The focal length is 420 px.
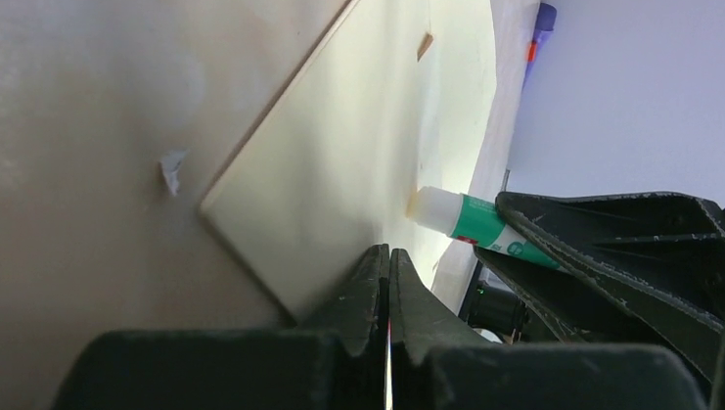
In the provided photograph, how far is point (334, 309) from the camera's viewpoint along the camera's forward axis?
8.9cm

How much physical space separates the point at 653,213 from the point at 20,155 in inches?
7.71

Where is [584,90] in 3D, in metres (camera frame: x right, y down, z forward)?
(0.369, -0.190, 0.679)

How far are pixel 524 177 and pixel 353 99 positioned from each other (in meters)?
0.775

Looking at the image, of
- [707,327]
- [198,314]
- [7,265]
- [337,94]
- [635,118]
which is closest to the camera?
[7,265]

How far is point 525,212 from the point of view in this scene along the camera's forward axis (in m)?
0.162

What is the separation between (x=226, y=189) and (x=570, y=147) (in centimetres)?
78.6

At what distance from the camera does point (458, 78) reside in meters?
0.193

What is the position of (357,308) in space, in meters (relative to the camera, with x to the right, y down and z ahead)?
(-0.001, 0.022, 0.089)

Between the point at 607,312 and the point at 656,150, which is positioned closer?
the point at 607,312

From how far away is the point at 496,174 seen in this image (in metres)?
0.584

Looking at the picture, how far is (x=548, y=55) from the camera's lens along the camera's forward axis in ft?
2.210

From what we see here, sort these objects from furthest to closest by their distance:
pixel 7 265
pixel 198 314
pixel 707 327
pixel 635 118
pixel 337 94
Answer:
pixel 635 118
pixel 707 327
pixel 337 94
pixel 198 314
pixel 7 265

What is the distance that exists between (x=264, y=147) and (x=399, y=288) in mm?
47

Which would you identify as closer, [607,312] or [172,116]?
[172,116]

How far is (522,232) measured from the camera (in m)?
0.161

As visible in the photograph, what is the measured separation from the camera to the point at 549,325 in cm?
16.8

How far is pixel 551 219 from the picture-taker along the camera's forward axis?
161 millimetres

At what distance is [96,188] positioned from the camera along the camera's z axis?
5.2 cm

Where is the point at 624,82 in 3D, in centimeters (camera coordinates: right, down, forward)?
(41.9, -19.5, 64.7)

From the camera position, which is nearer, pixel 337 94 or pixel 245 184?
pixel 245 184

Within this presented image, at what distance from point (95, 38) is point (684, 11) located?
75.3cm

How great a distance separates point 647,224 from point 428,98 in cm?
10.4
